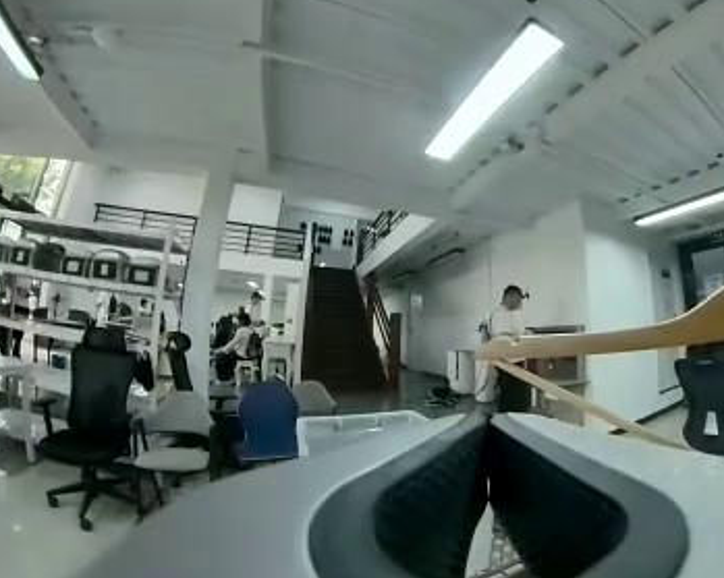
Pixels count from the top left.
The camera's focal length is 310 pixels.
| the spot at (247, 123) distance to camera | 100.1 in. |
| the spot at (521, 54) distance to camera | 40.0 in. |
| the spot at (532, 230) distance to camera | 138.8 in. |
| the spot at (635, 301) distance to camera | 110.1 in. |
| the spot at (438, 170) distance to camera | 115.5 in. |
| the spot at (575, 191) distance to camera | 109.4 in. |
